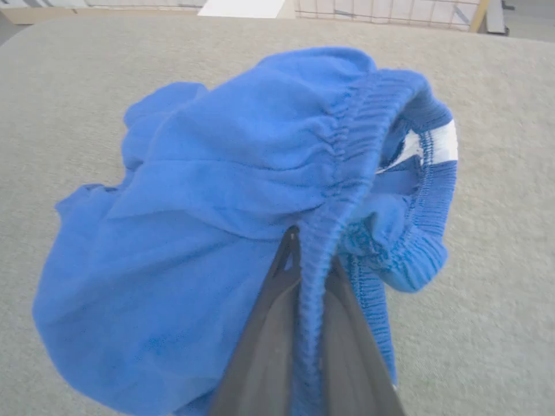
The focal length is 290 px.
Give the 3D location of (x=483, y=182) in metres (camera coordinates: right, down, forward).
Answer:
(0.136, -0.017, 0.179)

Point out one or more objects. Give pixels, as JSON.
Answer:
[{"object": "garment", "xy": [203, 231]}]

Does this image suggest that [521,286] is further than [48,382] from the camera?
No

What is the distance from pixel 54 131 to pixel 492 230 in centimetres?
37.8

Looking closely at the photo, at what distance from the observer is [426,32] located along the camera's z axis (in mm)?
267

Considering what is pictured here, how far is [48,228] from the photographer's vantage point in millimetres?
235

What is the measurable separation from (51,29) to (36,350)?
1.462 feet

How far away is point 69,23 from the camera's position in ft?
1.35

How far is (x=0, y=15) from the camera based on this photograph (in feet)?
4.51

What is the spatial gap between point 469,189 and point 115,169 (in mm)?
270

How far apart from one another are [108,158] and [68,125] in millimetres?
76

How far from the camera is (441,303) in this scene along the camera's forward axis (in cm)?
15.4

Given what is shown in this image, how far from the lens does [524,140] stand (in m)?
0.19

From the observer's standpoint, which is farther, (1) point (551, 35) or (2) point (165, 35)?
(1) point (551, 35)

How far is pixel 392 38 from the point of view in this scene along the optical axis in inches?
10.56

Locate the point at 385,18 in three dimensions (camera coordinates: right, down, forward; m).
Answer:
(0.271, -0.475, 0.687)

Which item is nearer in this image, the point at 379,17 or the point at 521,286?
the point at 521,286

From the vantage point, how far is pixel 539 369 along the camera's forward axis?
13.3cm
